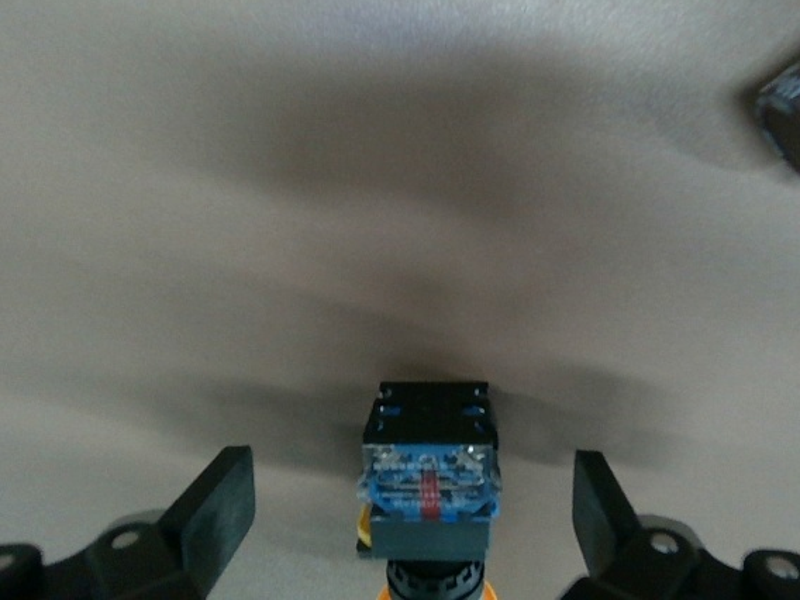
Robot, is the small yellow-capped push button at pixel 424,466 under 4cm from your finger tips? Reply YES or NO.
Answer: YES
